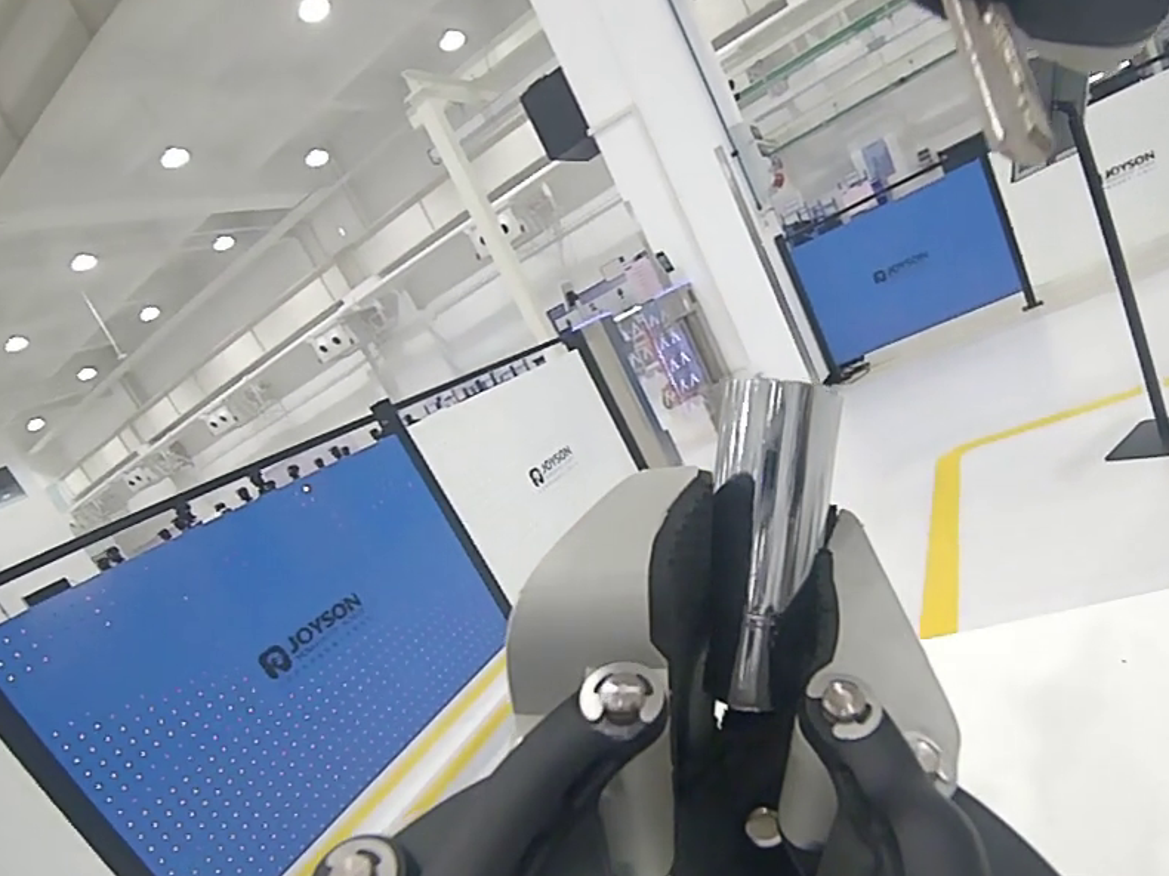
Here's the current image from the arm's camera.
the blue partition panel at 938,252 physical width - 0.892m
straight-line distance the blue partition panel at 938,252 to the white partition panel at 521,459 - 3.336m
